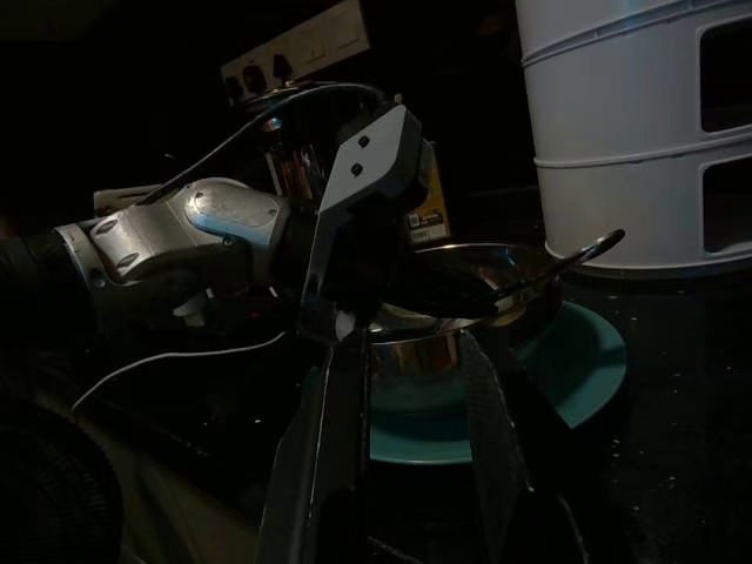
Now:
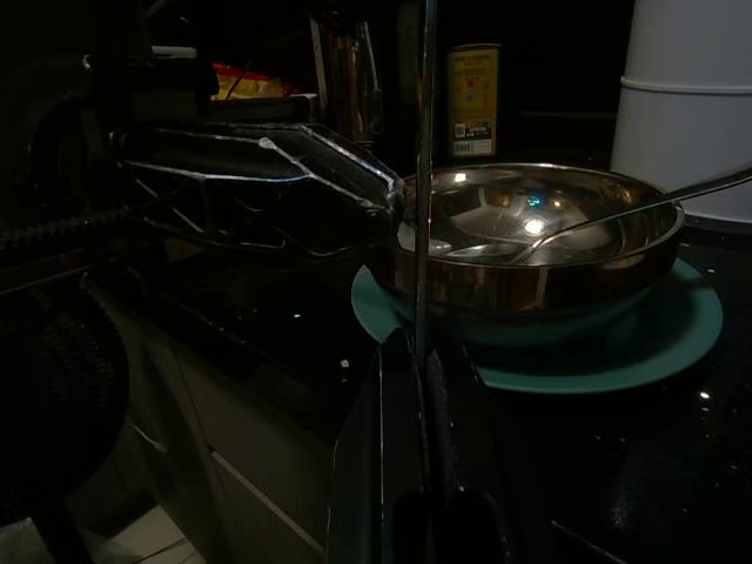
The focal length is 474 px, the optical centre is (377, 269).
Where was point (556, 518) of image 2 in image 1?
out of view
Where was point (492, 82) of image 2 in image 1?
[434, 175]
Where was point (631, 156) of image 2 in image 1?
[558, 223]
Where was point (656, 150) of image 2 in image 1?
[575, 216]
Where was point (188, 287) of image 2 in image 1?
[163, 409]
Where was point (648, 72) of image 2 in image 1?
[549, 152]
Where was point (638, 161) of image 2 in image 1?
[564, 227]
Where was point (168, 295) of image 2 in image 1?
[144, 420]
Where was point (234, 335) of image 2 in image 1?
[200, 450]
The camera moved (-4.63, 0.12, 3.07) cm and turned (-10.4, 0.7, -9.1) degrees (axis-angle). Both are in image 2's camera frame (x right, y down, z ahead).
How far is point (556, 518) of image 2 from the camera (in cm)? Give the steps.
Match in image 1: out of view, so can't triangulate
Depth ≈ 17.0 cm
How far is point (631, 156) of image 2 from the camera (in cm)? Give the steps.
Match in image 1: (558, 223)
Lens distortion: small
Without the rotation = (558, 223) rotated by (10.4, -0.7, 9.1) degrees = (569, 164)
Shift in x = 569 - 631 = -62 px
Pixels from centre = 569 - 377 = 192 px
Depth = (focal length × move right - pixels from centre × move ahead) / shift = (474 × (-4.63) - 192 × 3.07) / (-62) = (-2194.62 - 589.44) / (-62) = -2784.06 / (-62) = 44.9 cm
